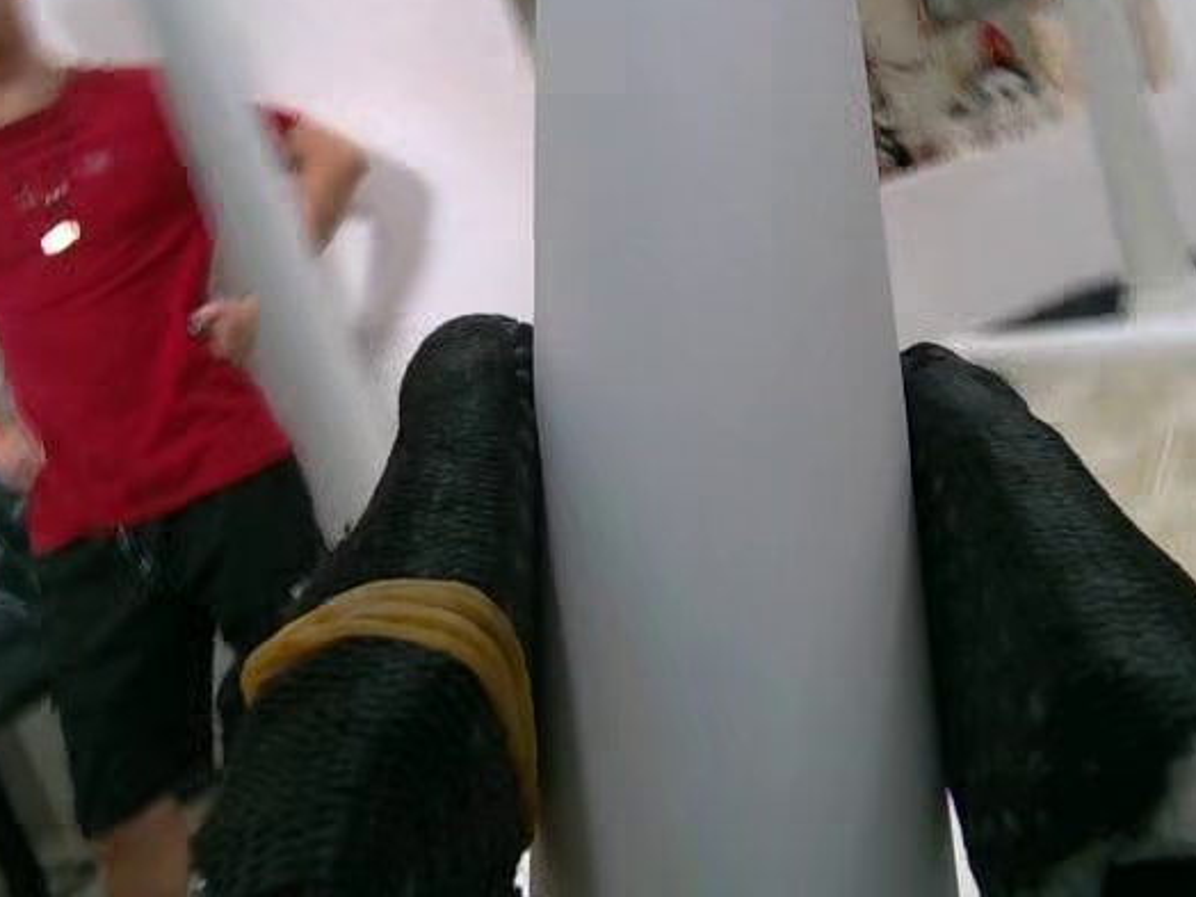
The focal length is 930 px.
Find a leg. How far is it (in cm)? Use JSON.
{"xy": [717, 352], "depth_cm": 7.4}
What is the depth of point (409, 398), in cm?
8.0
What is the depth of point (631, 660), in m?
0.071
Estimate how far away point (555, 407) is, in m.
0.079
